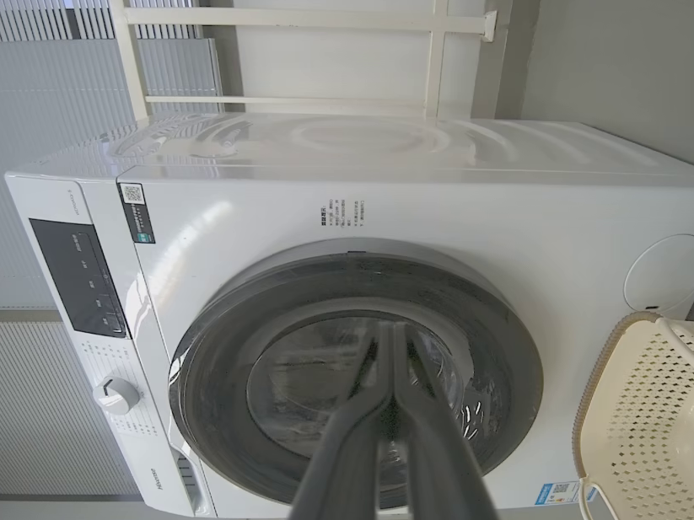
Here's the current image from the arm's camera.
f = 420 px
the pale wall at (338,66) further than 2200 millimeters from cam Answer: no
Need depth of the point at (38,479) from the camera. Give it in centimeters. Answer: 191 centimeters
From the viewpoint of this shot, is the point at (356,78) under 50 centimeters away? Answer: no
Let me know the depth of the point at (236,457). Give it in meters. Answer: 0.57 meters
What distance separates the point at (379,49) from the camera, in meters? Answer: 1.07 meters
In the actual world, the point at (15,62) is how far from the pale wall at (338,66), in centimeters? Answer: 86 centimeters
